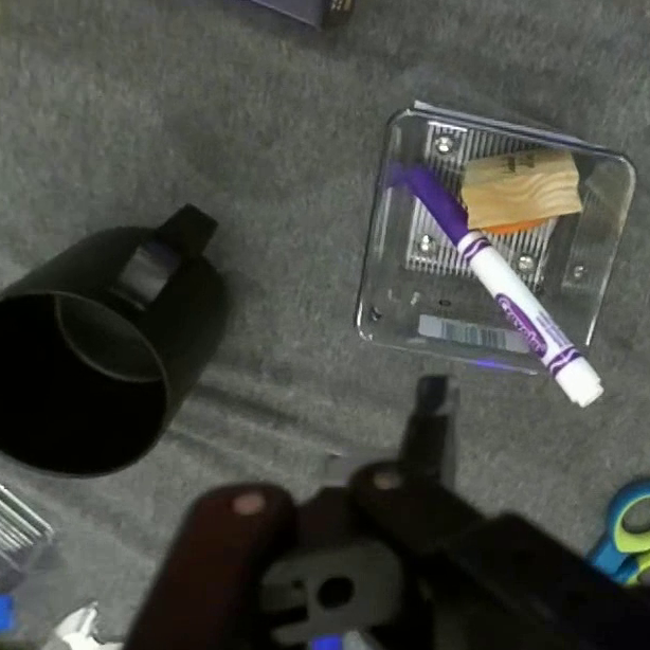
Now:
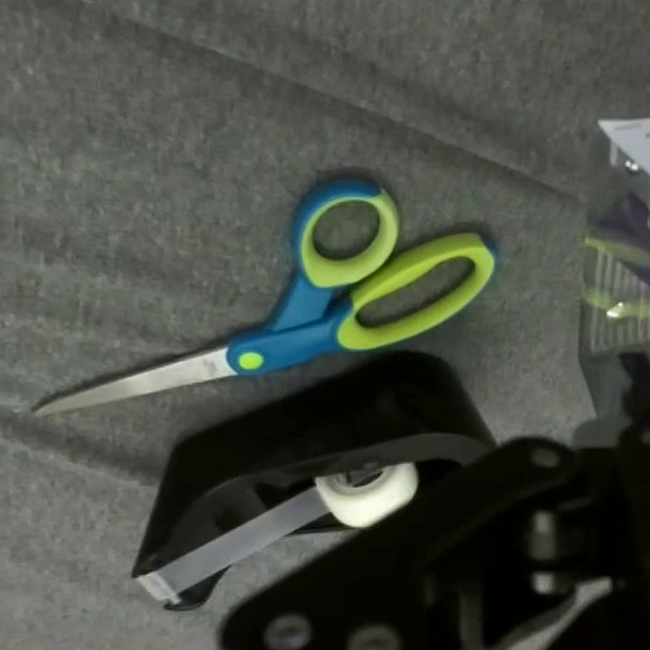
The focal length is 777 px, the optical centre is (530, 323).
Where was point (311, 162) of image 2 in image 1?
[631, 468]
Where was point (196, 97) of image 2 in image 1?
[574, 426]
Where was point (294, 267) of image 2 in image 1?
[605, 534]
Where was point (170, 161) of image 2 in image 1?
[548, 460]
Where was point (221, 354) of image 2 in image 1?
hidden
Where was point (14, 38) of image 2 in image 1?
[490, 389]
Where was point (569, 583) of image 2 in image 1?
on the gripper
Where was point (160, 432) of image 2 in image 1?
hidden
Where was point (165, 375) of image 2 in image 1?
hidden
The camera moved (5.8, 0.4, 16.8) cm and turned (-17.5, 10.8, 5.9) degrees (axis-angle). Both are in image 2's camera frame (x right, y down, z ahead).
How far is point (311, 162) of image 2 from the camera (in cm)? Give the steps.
In image 1: (631, 468)
Lens distortion: small
With the camera's turn undone = (631, 468) rotated by (17.5, -10.8, -5.9) degrees = (485, 225)
Disparity in x = 485 − 311 = 174 px
Pixels from centre = 485 − 530 = -45 px
Depth = (focal length × move right − pixels from centre × move ahead) / disparity = (777 × 5.8 − (-45) × 16.8) / 174 = (4506.6 − (-756)) / 174 = 5262.6 / 174 = 30.2 cm
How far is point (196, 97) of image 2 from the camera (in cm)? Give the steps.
In image 1: (574, 426)
Lens distortion: small
With the camera's turn undone = (574, 426) rotated by (17.5, -10.8, -5.9) degrees = (424, 189)
Disparity in x = 424 − 196 = 228 px
Pixels from centre = 424 − 530 = -106 px
Depth = (focal length × move right − pixels from centre × move ahead) / disparity = (777 × 5.8 − (-106) × 16.8) / 228 = (4506.6 − (-1780.8)) / 228 = 6287.4 / 228 = 27.6 cm
